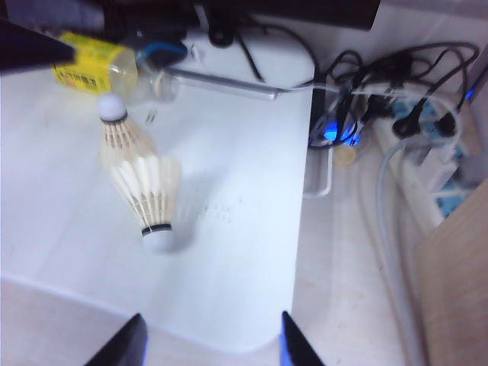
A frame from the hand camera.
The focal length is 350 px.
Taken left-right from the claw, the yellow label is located 18.8 cm to the left.
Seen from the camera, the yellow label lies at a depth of 41.0 cm.
